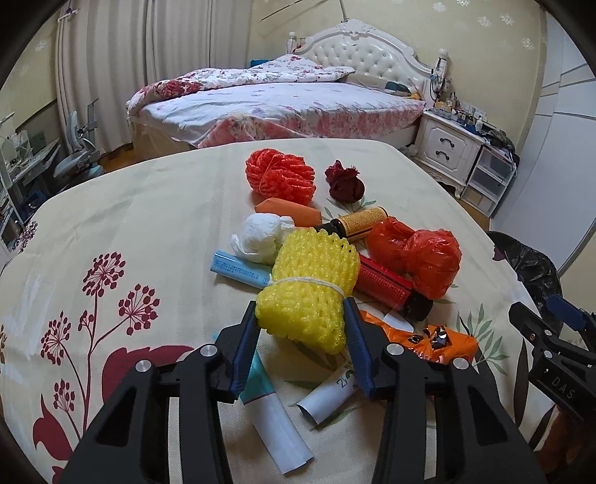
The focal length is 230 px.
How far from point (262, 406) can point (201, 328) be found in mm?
65

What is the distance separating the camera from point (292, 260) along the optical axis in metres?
0.12

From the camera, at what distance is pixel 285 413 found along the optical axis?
9.8cm

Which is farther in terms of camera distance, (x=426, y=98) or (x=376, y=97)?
(x=426, y=98)

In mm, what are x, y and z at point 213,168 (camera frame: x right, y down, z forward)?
(-118, -109, 277)

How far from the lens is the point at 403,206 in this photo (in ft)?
0.80

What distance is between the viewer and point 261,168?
206 millimetres

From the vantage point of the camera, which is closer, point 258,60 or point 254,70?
point 254,70

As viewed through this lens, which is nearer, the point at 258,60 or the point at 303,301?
the point at 303,301

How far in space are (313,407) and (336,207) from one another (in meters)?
0.19

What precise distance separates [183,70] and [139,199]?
8.950 feet

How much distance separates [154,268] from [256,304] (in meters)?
0.12

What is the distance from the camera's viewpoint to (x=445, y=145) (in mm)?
1345

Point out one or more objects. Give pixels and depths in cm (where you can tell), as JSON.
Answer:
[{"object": "orange wrapper", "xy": [440, 339], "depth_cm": 9.9}, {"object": "red foam net", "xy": [279, 175]}, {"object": "red plastic bag", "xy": [421, 253], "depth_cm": 12.8}, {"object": "patterned table cover", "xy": [149, 223], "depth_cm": 19.8}, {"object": "brown bottle", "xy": [358, 222], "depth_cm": 18.5}, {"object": "yellow foam net", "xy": [309, 283]}]

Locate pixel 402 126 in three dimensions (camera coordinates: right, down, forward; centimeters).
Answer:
(63.5, -78.5, 118.6)

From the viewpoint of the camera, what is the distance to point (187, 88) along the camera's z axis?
847 millimetres

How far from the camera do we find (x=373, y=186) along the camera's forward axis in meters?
0.27

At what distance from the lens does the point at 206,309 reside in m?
0.14
